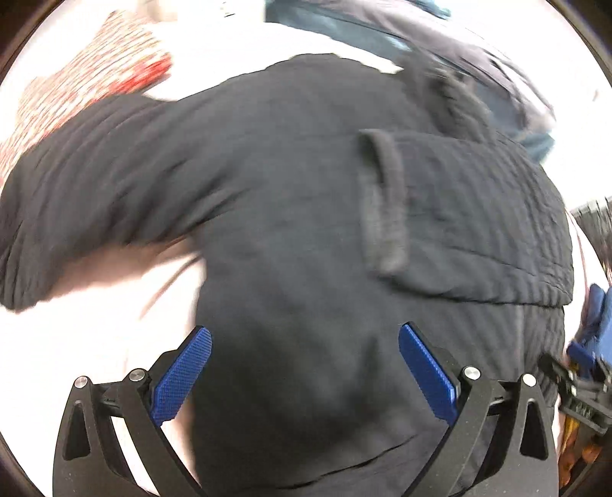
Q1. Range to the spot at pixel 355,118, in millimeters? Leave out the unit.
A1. 182

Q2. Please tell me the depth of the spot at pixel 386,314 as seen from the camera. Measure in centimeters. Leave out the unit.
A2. 14.5

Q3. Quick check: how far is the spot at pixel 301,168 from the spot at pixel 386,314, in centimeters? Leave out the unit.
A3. 11.9

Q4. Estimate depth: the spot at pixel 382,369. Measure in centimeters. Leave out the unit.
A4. 13.6

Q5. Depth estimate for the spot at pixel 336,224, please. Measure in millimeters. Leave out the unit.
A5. 157

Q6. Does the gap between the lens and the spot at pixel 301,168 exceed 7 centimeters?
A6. Yes

